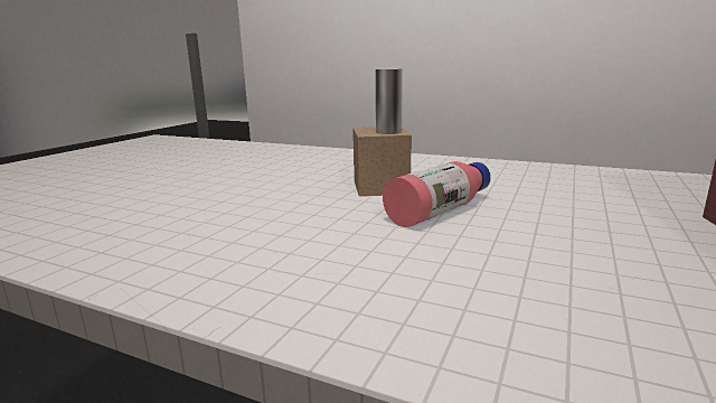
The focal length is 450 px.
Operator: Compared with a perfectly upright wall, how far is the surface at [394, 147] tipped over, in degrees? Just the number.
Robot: 0
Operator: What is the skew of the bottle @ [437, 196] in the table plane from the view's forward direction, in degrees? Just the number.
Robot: 46
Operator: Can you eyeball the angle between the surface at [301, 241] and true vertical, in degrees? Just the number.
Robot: 90
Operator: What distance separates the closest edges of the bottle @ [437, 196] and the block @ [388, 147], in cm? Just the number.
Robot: 3.4
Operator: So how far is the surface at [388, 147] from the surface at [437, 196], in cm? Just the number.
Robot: 10.4
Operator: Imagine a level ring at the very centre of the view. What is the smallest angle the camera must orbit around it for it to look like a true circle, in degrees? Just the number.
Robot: 72
